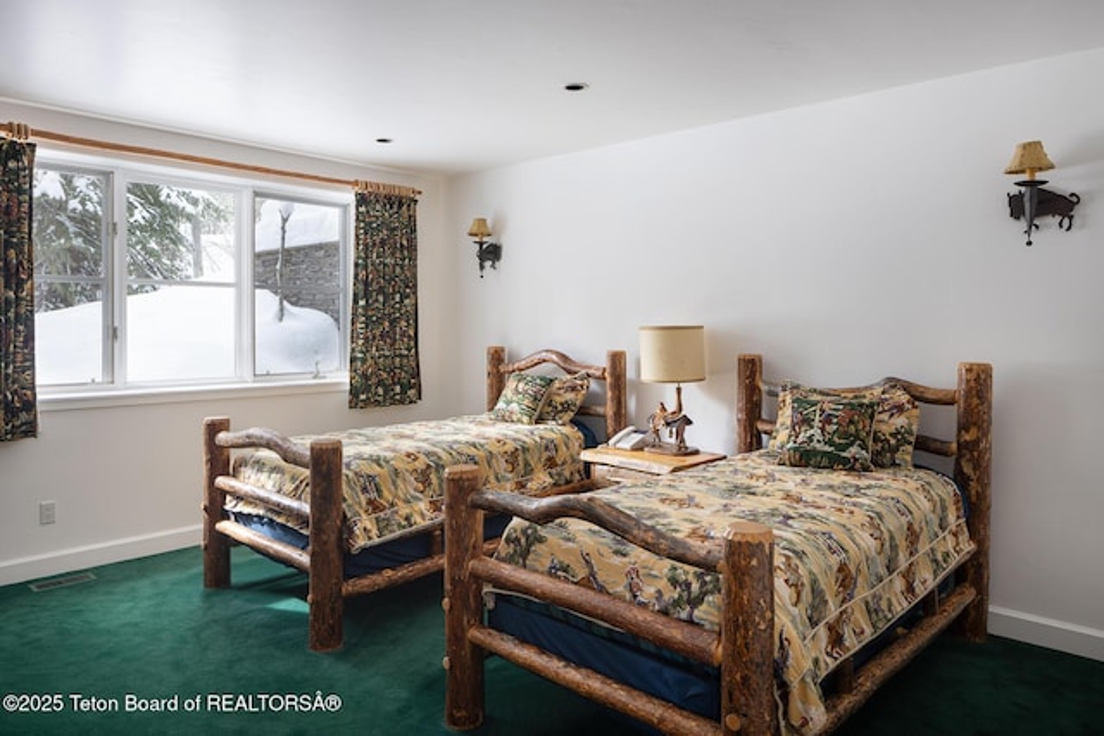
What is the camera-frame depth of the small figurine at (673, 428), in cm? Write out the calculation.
Edges: (662, 402), (662, 452)
Real size across the view ≈ 27.5 cm
Size in pixels = 452 − 402 = 50 px
Focal length ≈ 750 px
Distance = focal length × real size ÷ size in pixels = 750 × 27.5 ÷ 50 = 412.5 cm
